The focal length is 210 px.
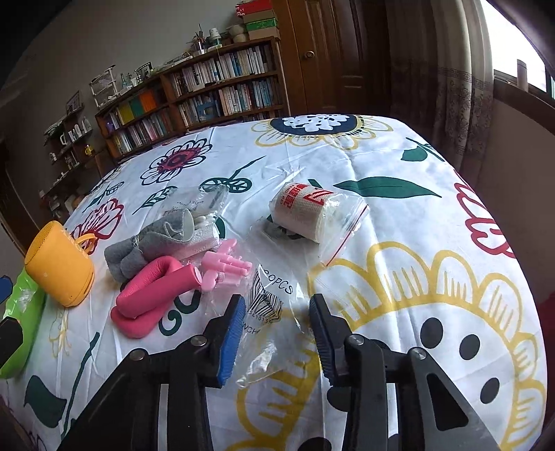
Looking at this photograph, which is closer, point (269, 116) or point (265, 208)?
point (265, 208)

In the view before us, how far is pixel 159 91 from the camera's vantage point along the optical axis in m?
1.112

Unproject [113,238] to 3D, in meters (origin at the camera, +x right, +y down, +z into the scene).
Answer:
(-0.211, -0.008, 0.213)

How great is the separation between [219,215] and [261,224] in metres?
0.045

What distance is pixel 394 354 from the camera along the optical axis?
0.227 ft

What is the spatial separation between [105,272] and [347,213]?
0.812 feet

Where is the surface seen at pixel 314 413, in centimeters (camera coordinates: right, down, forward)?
(1.8, 8.8, 8.4)

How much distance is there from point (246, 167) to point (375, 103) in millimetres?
1617

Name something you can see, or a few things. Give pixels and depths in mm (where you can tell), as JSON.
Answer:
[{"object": "grey knitted cloth", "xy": [146, 248], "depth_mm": 139}, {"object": "bent pink foam roller", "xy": [153, 291], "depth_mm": 116}, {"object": "clear bag", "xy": [227, 265]}, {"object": "yellow speaker", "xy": [59, 264]}, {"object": "zip bag", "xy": [309, 215], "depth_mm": 138}, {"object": "green leaf-shaped bowl", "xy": [21, 312]}]

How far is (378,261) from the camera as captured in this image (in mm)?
138

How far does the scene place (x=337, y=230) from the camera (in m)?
0.142

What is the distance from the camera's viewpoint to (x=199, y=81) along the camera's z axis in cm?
109.6

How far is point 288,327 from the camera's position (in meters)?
0.120

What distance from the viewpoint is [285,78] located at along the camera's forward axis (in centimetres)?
119.5

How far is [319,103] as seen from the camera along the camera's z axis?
1.331 m

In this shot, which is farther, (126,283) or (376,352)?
(126,283)

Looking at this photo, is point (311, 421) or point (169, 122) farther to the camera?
point (169, 122)

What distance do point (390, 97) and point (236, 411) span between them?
186.2cm
